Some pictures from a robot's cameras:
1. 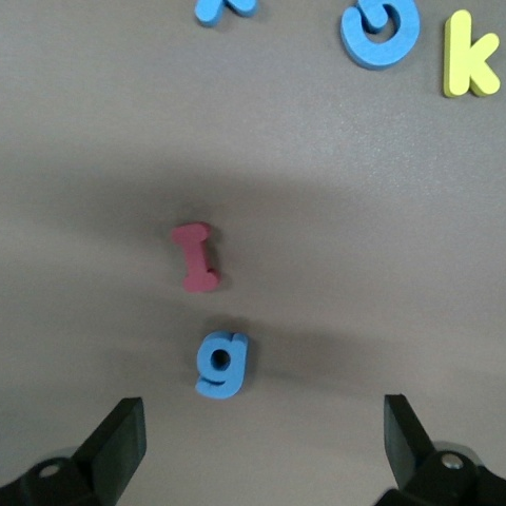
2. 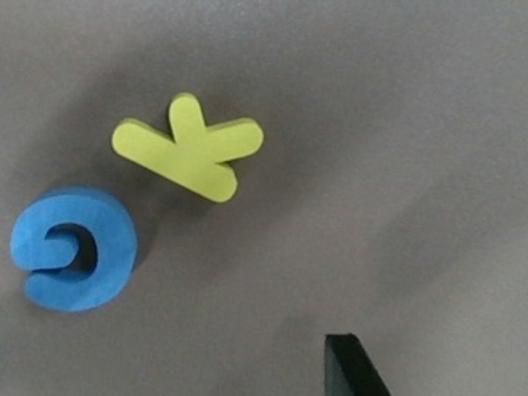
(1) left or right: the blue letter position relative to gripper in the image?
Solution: left
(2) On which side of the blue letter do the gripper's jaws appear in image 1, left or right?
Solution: left
